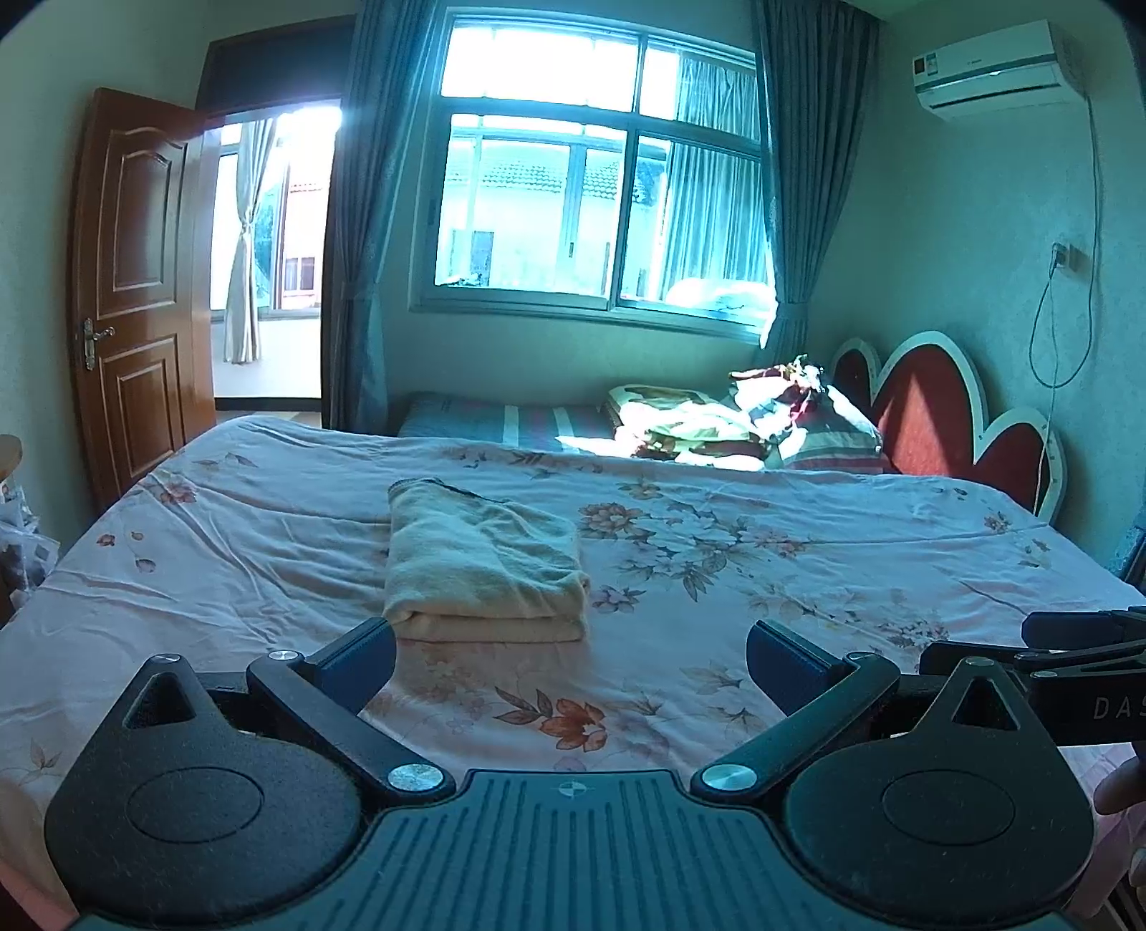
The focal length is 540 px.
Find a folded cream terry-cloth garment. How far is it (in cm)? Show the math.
Pixel: (484, 566)
Edge pixels: (386, 558), (582, 567)
Size in the image = sqrt((582 - 386)**2 + (567 - 558)**2) = 196 px
True size ~ 21.3 cm
Depth = focal length * true size / size in the image = 540 * 21.3 / 196 = 58.7 cm
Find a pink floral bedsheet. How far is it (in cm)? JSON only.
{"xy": [788, 573], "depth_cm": 69.5}
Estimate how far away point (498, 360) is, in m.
2.326
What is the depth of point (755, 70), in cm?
192.2
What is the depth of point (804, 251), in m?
2.200
